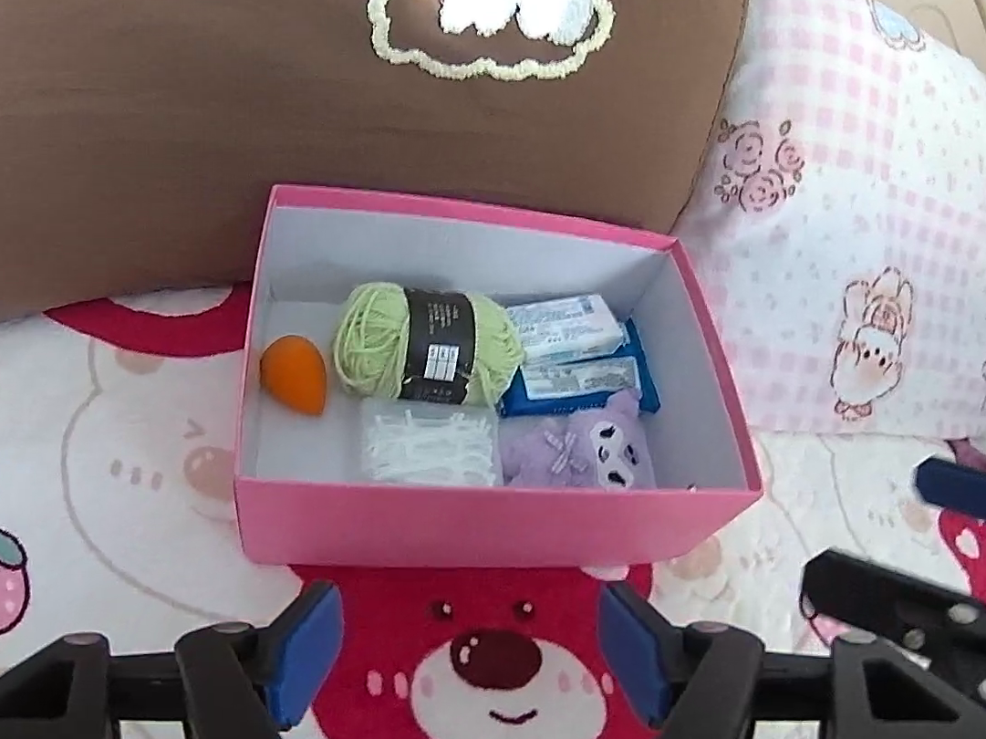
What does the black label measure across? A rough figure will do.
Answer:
0.04 metres, roughly.
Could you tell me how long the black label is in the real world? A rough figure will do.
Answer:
Maybe 0.07 metres.
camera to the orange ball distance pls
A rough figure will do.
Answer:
About 0.41 metres.
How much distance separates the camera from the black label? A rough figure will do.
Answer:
I'd say 0.41 metres.
